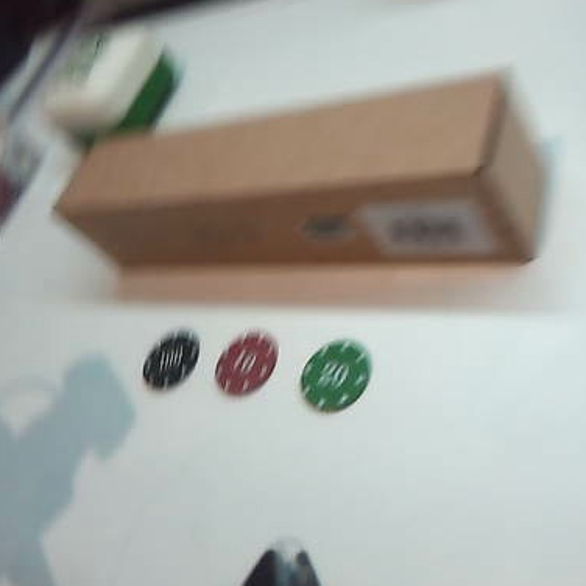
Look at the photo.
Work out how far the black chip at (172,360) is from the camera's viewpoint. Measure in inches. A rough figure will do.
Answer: Approximately 16 inches.
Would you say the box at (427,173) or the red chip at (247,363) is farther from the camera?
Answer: The red chip, it's more distant.
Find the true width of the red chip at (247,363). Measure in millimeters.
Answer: That'd be about 37 millimeters.
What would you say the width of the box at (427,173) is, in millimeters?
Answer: Roughly 81 millimeters.
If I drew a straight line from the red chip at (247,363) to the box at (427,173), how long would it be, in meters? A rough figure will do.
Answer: ~0.15 meters
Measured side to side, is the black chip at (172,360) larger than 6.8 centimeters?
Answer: no
